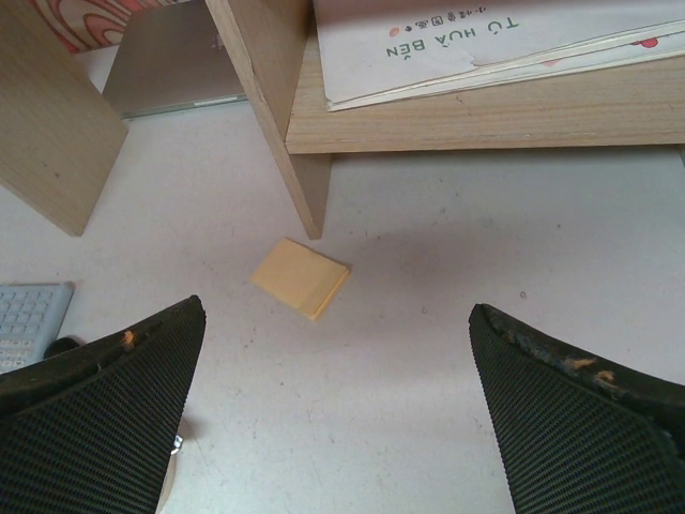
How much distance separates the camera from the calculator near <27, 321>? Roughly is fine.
37 cm.
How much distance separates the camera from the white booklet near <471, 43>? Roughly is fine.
27 cm.
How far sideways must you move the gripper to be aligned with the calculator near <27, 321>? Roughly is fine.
28 cm left.
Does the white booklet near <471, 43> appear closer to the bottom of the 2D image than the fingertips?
No.
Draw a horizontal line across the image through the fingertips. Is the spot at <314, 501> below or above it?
Below.
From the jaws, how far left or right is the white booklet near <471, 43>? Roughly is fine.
8 cm right.
